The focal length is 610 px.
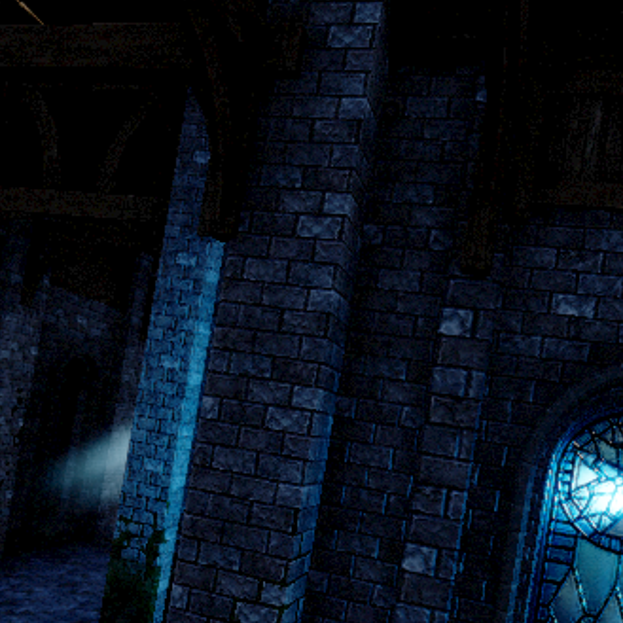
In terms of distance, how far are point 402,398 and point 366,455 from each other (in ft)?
1.86

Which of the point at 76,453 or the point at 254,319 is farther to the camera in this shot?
the point at 76,453

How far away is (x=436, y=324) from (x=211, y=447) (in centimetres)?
211

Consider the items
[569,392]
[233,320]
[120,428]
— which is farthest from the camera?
[120,428]

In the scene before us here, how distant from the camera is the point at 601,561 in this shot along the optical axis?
4.52 meters

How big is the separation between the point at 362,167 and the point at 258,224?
97 centimetres

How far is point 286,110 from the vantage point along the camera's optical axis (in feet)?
17.4

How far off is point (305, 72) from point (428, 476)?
3413 millimetres

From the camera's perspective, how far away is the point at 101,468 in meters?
15.4

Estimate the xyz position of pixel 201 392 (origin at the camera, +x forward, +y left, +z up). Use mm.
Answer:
(8915, 1576, -1223)

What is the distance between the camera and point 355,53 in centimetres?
523

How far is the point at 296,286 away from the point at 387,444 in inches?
58.3

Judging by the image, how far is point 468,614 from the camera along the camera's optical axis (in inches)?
173

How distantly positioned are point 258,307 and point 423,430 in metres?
1.67

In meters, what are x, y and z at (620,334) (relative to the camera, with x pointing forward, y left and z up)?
(4.55, -2.40, -0.18)

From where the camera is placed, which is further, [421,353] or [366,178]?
[366,178]

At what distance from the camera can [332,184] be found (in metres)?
5.04

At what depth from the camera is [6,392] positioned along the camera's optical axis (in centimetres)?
1245

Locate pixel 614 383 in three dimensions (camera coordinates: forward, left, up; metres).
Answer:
(4.26, -2.23, -0.53)

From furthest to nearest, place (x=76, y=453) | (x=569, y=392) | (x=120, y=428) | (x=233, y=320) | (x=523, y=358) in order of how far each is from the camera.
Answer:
(x=120, y=428)
(x=76, y=453)
(x=233, y=320)
(x=523, y=358)
(x=569, y=392)

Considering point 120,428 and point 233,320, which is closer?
point 233,320

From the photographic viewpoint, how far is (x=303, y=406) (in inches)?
185

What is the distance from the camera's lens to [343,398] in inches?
202
